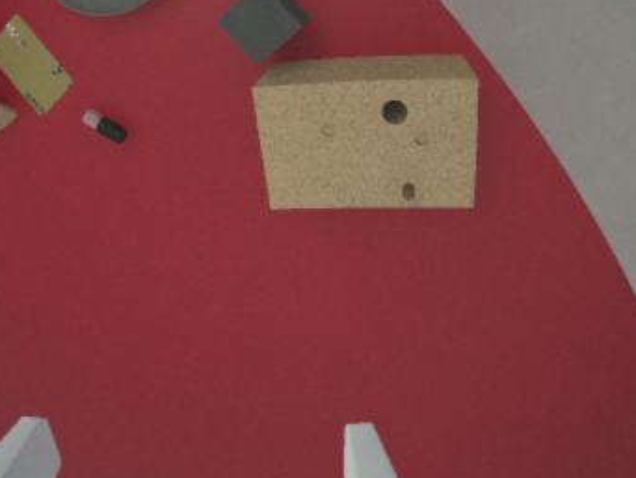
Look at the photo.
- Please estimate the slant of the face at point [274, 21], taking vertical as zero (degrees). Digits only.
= 90
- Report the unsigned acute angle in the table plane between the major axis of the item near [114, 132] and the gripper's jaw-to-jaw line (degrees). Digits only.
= 33
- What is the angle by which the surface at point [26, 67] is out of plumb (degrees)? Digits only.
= 90
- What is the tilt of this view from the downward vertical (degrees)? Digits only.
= 33
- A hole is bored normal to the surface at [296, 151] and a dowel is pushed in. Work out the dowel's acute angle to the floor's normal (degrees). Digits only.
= 0
